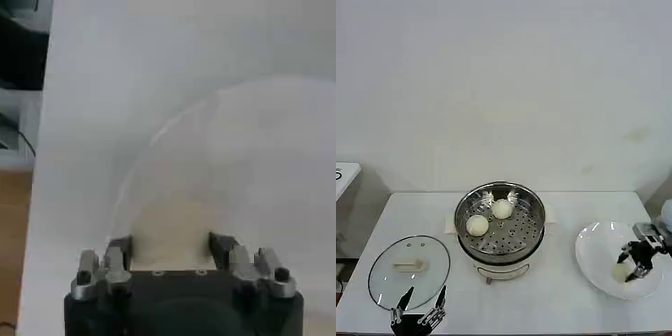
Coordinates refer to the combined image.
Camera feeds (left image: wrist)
What is the depth value of the plate @ (302,172)?
A) 269 mm
B) 536 mm
=> A
Which lies at the greater depth: the spot at (181,219) or the spot at (266,208)?
A) the spot at (266,208)
B) the spot at (181,219)
=> A
Looking at this photo, what's the depth of the spot at (158,215)?
A) 199 mm
B) 120 mm
=> A
what depth is the spot at (51,66) at
A) 293 mm
B) 507 mm
=> A
i need the depth for the spot at (107,148)
A) 1041 mm
B) 541 mm
C) 282 mm
D) 2001 mm
=> C
What is the distance between the spot at (158,215) and the spot at (107,148), measured point to point?
A) 109 mm
B) 75 mm
=> A
